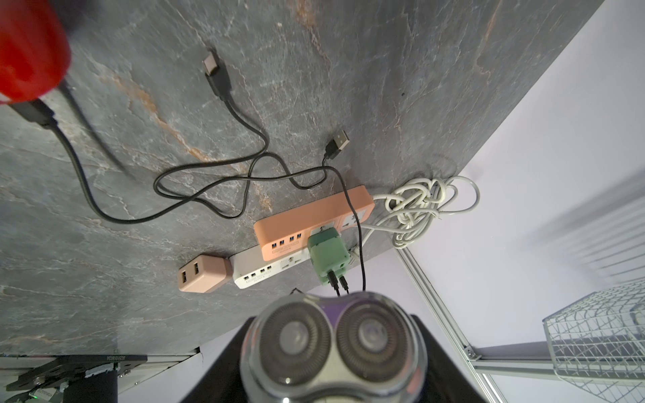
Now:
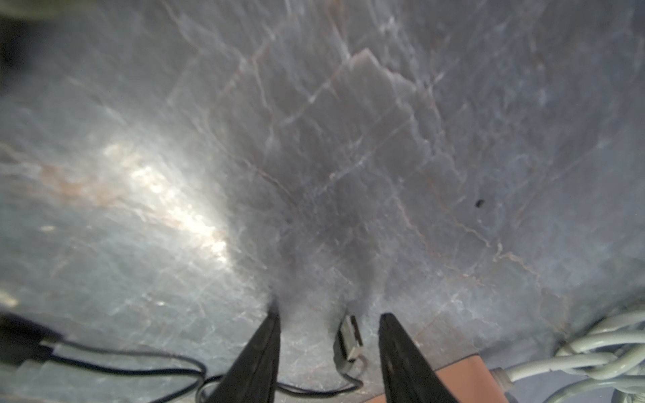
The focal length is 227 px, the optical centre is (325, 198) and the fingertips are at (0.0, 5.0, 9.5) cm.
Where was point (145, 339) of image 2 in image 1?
[260, 109]
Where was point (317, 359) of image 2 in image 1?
[312, 159]
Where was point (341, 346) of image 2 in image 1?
[334, 146]
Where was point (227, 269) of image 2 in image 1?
[319, 83]
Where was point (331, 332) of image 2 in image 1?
[326, 143]
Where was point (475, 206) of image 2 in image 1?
[401, 95]
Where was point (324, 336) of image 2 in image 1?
[323, 143]
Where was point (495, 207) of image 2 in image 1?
[405, 98]
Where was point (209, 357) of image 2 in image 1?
[274, 136]
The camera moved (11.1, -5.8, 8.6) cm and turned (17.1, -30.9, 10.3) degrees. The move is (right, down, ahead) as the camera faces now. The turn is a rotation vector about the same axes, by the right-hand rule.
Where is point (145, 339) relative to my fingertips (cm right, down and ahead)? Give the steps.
Same point in image 1: (260, 109)
Lens distortion: small
Corrected for the turn = (260, 109) rotated by (-17.1, 30.9, -10.3) degrees = (378, 184)
Shift in x = 378 - 145 = 233 px
Pixels from centre = 378 - 325 = 53 px
Depth = (focal length * move right - pixels from centre * move ahead) / shift = (227 * 11.1 - 53 * 8.6) / 233 = (2519.7 - 455.8) / 233 = 2063.9 / 233 = 8.9 cm
Right of the camera ~ -7.0 cm
Down from the camera ~ 5.1 cm
From the fingertips = (right, down, depth) - fingertips = (-7.0, 5.1, 8.9) - (0.0, 5.0, 9.5) = (-7.0, 0.1, -0.6) cm
Between the fingers? no
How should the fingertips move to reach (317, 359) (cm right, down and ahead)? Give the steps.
Same point in image 1: (312, 159)
Lens distortion: small, but non-square pixels can throw off triangulation
Estimated depth ~ 11.9 cm
Right of the camera ~ -0.4 cm
Down from the camera ~ 7.9 cm
From the fingertips = (right, down, depth) - fingertips = (-0.4, 7.9, 11.9) - (0.0, 5.0, 9.5) = (-0.4, 2.9, 2.4) cm
Between the fingers? no
